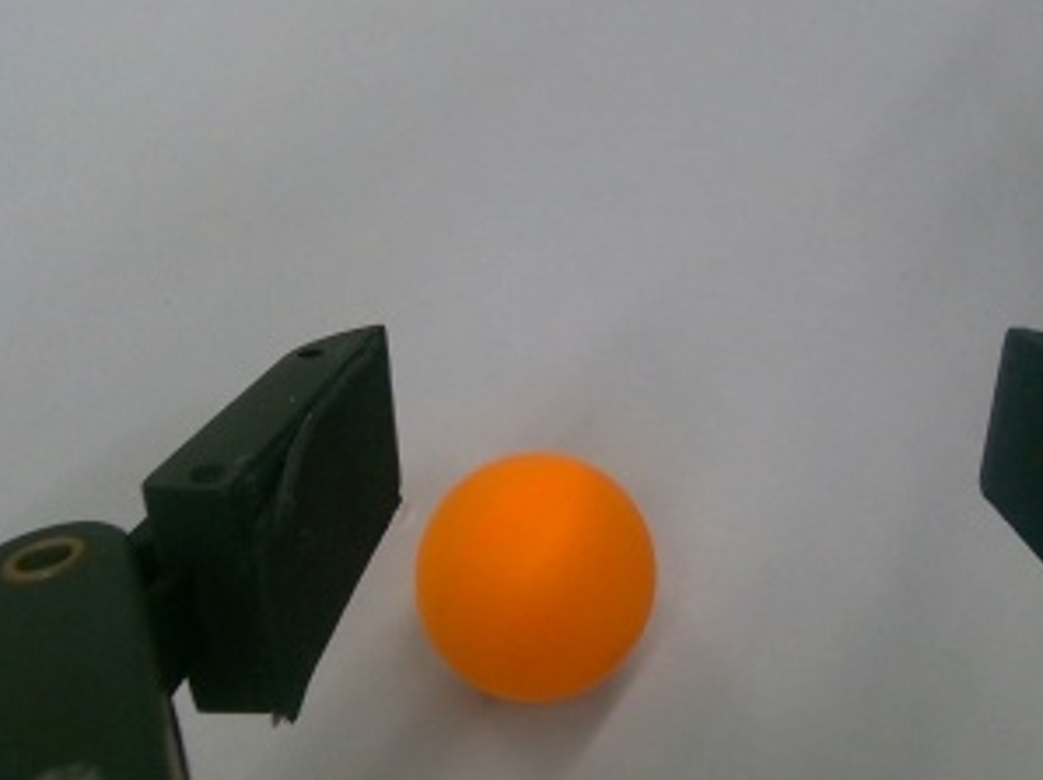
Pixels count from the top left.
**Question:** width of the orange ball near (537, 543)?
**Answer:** 3.8 cm wide.

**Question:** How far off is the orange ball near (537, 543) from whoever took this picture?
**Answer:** The depth is 11.6 cm.

